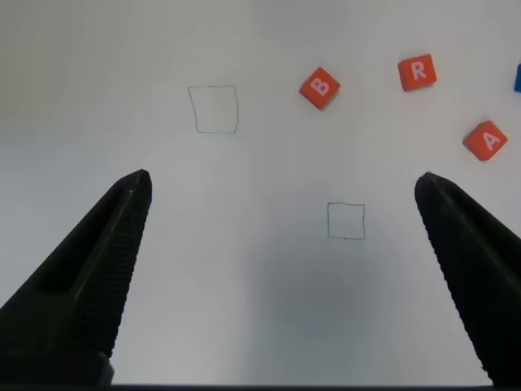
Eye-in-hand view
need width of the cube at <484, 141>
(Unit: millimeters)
34 millimeters
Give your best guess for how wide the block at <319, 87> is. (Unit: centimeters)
3.1 centimeters
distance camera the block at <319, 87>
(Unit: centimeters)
35.7 centimeters
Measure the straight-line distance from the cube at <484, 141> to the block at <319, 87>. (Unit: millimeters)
181 millimeters
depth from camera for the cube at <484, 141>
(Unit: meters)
0.363 meters
